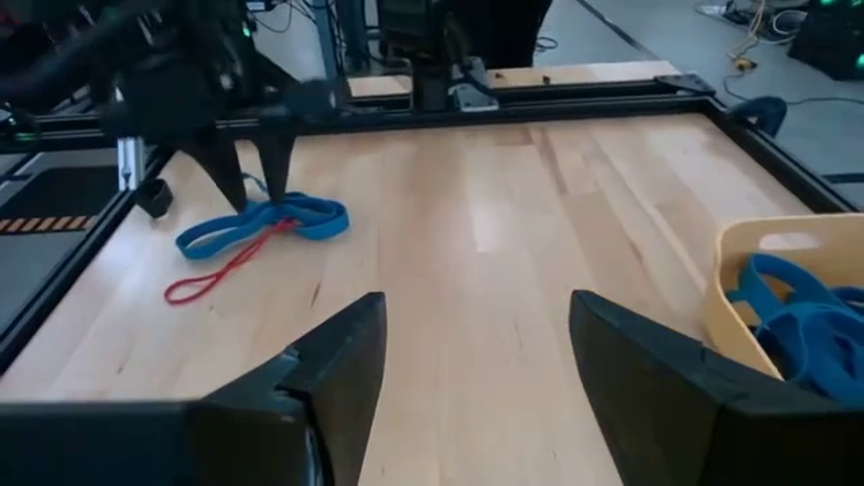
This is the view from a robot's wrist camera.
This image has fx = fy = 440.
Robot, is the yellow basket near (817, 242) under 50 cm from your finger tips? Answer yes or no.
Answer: Yes.
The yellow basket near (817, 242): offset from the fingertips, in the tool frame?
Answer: Right by 26.5 cm, down by 5.5 cm and forward by 19.5 cm.
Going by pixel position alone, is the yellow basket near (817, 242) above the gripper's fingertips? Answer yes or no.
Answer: Yes.
